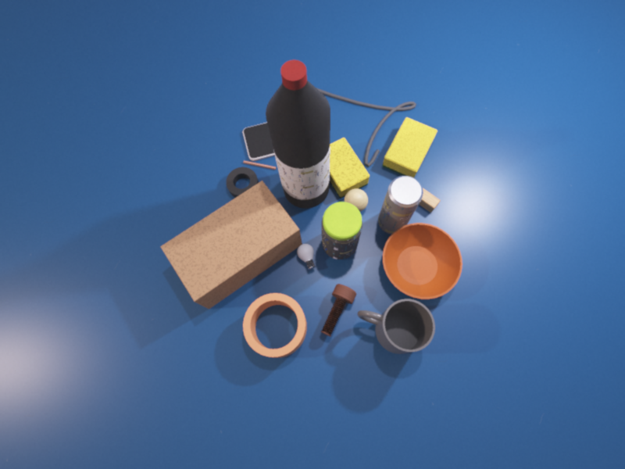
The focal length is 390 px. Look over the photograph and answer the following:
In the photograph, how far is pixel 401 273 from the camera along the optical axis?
0.69 metres

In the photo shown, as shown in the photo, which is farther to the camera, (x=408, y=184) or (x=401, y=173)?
(x=401, y=173)

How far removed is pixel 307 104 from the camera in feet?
1.59

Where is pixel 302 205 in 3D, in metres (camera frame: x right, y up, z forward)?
(-0.018, 0.053, 0.724)

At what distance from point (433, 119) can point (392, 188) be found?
28.0 cm

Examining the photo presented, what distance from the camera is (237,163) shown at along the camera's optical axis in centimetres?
77.0

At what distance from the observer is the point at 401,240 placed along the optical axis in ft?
2.27

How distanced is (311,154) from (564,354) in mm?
521

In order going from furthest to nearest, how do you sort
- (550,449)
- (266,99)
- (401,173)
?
(266,99) > (401,173) > (550,449)

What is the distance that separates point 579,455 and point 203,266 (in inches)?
25.23

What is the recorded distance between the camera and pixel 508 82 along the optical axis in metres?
0.81

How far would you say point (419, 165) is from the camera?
0.72 m

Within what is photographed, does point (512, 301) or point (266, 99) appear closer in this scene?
point (512, 301)

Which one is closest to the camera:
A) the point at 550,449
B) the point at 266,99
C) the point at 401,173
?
the point at 550,449

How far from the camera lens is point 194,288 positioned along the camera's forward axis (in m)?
0.61

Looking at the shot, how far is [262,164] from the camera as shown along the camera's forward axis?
2.499 feet

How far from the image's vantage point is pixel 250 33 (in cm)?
87.5

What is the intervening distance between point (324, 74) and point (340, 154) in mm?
219

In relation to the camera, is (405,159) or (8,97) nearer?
(405,159)

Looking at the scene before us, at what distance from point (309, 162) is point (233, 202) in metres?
0.16

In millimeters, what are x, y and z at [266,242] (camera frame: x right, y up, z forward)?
(-75, -13, 629)

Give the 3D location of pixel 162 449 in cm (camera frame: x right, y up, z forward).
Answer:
(-23.5, -33.6, 61.1)

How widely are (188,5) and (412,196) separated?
2.354 feet
